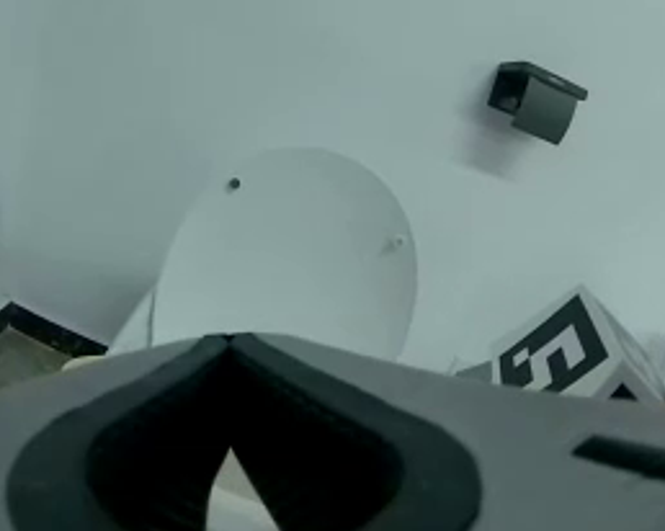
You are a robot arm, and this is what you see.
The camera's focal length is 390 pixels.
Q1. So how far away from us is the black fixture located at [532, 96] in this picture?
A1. Approximately 0.756 m.

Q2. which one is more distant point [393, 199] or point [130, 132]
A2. Point [130, 132].

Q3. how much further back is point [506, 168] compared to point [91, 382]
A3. Approximately 0.838 m.

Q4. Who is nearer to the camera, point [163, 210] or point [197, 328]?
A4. Point [197, 328].

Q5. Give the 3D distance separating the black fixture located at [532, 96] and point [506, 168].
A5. Approximately 0.198 m.

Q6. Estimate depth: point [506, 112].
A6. Approximately 0.838 m.

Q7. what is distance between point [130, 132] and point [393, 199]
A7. Approximately 0.619 m.

